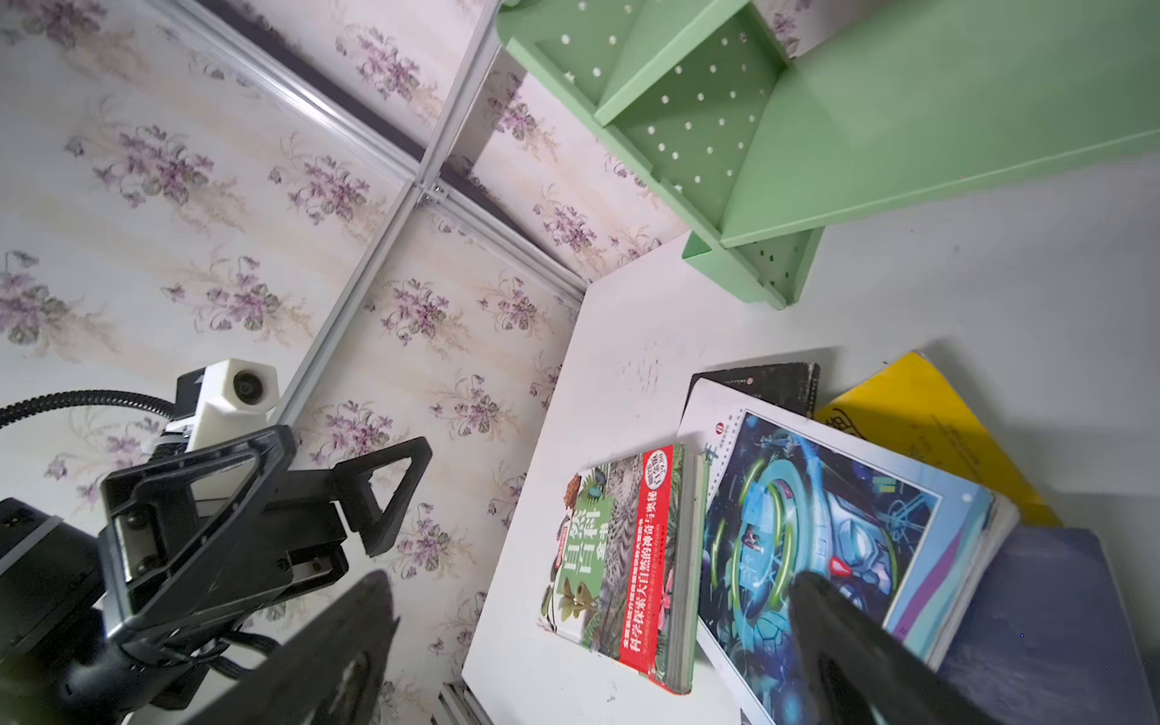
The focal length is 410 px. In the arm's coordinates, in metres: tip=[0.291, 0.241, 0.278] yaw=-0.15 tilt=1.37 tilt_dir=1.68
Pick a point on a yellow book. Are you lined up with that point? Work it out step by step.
Yellow book: at (904, 409)
Spot straight below the gripper: (990, 711)
Error right in the picture ~ 0.044 m, after correcting for the viewing angle (in raw pixels, the point is left of the landing spot)
Error up in the picture ~ 0.154 m
Picture right, in the arm's axes = (cos(yaw), sin(yaw)) = (cos(-0.15), sin(-0.15)) = (0.989, -0.149)
Picture up, in the arm's axes = (-sin(yaw), cos(yaw)) = (0.149, 0.989)
Move = error right * picture right + error up * picture up = 0.044 * (0.989, -0.149) + 0.154 * (0.149, 0.989) = (0.066, 0.146) m
Target = tip + move = (0.291, 0.241) + (0.066, 0.146) = (0.357, 0.387) m
Length of the move = sqrt(0.066**2 + 0.146**2) = 0.160 m
Lined up (within 0.02 m)? 0.160 >= 0.02, so no
